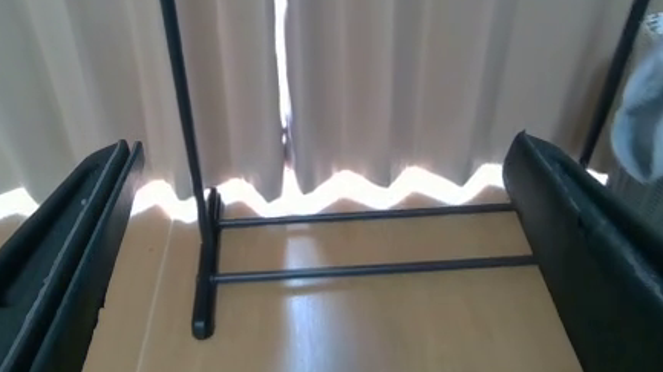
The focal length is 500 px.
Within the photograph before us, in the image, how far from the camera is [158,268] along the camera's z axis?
3.449ft

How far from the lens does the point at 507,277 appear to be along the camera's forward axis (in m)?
1.054

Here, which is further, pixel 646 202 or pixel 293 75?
pixel 293 75

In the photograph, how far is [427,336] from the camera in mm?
946

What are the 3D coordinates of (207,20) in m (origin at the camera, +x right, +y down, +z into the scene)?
(-0.246, -0.328, 0.968)

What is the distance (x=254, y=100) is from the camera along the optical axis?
3.445 ft

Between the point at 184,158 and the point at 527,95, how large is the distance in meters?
0.771

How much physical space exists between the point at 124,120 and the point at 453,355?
82.5 centimetres

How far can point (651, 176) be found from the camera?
0.763 m

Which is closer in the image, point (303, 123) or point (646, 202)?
point (646, 202)

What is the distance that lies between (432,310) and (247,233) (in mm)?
432

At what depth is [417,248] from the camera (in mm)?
1115

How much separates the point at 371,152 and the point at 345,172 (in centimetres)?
9.0

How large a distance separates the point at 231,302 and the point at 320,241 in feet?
0.804

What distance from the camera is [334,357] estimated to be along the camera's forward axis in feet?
2.979

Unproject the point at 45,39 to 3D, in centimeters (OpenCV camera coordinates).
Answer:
(-57.3, -29.5, 94.8)

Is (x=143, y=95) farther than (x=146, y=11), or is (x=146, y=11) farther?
(x=143, y=95)

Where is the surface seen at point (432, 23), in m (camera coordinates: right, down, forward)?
(0.197, -0.321, 1.005)

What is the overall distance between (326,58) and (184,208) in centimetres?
49.4

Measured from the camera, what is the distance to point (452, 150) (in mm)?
1186

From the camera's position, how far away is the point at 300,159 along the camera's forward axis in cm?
115.4
